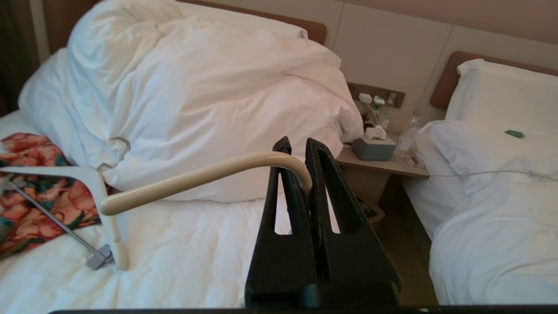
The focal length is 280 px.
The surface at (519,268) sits 69.7 centimetres from the camera.
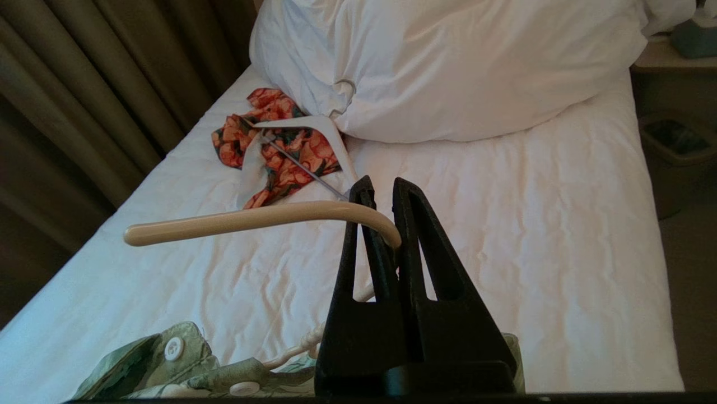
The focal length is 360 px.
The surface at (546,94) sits 78.4 centimetres from the camera.
